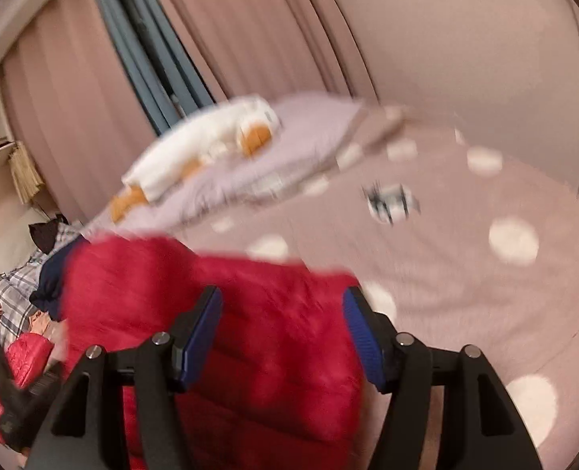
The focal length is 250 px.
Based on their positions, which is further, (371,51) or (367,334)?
(371,51)

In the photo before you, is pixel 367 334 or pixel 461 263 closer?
pixel 367 334

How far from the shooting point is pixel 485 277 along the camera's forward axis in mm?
178

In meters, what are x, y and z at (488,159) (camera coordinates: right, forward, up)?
(0.333, 0.294, 0.123)

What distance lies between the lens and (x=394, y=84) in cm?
99.0

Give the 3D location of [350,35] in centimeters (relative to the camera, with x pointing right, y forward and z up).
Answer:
(35.2, 100.5, 111.1)

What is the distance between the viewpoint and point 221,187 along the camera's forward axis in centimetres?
54.4

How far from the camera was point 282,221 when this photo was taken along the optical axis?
0.41 meters

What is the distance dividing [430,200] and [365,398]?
0.26m

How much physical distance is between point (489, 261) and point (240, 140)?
0.70 meters

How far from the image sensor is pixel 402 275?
0.23 m

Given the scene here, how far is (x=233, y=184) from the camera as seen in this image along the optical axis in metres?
0.54

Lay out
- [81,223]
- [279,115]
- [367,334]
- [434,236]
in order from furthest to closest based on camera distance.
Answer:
[81,223], [279,115], [434,236], [367,334]

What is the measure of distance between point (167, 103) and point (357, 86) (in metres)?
1.06

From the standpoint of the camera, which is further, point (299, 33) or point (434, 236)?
point (299, 33)

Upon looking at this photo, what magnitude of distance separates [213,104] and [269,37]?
48.0 cm

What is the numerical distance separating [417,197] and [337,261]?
152 mm

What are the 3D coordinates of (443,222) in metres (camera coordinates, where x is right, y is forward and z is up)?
(0.188, 0.256, 0.014)

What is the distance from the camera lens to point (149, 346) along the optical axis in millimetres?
66

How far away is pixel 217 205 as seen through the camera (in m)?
0.53

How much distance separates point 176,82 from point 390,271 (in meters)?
1.33

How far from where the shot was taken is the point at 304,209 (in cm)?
41.3

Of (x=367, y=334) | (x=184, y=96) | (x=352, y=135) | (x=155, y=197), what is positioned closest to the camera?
(x=367, y=334)
